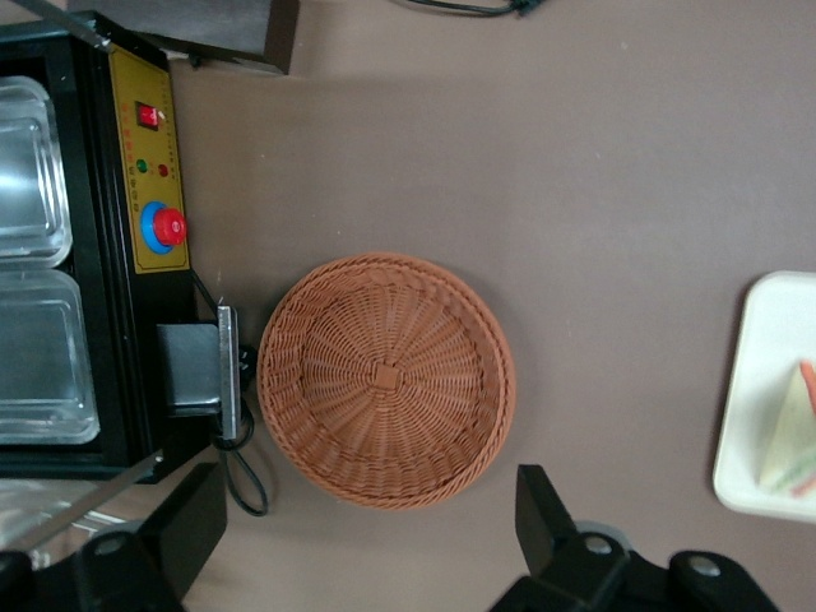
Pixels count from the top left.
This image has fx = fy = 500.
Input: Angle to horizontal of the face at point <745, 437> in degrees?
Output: 0
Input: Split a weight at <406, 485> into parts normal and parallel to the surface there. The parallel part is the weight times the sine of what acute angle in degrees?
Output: 55
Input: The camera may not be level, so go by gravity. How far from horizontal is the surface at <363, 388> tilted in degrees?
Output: 2
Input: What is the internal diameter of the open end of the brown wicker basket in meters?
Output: 0.273
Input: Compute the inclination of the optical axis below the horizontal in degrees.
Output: 78
